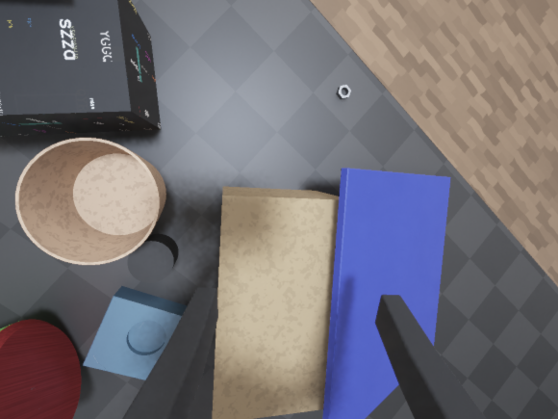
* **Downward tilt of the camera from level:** 76 degrees
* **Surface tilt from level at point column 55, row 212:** 83 degrees
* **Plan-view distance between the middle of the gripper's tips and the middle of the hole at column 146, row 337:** 4.0 inches
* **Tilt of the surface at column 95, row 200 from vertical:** 90 degrees
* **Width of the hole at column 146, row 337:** 1.0 inches
